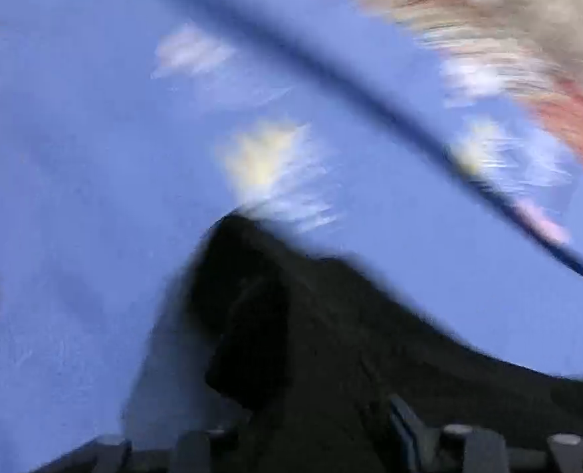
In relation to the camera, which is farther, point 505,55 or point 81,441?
point 505,55

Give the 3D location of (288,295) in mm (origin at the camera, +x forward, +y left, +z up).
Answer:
(162, 1, -19)

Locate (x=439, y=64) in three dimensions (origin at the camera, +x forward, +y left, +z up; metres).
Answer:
(0.600, -0.186, 0.229)

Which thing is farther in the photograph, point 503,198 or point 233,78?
point 503,198

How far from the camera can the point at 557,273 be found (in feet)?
1.66

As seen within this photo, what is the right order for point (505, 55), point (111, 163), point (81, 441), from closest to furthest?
point (81, 441) < point (111, 163) < point (505, 55)

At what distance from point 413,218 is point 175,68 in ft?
0.77

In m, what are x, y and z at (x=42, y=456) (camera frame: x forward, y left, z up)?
(0.144, 0.089, -0.073)

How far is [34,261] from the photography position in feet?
0.65

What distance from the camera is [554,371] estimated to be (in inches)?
14.08

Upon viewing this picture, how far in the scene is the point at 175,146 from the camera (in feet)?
0.99

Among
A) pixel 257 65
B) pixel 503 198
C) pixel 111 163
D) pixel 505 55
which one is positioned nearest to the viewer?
pixel 111 163

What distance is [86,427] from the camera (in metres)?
0.16

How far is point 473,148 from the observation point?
555 millimetres

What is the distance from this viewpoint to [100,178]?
24.9cm

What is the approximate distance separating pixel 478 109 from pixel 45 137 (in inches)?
20.35

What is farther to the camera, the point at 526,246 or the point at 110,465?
the point at 526,246

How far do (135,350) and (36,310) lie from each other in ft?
0.15

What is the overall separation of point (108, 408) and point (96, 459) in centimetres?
8.9

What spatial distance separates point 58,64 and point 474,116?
18.90 inches

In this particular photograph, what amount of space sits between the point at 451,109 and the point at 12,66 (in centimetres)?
47.9

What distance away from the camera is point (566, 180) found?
58.9 cm

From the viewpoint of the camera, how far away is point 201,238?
10.09 inches
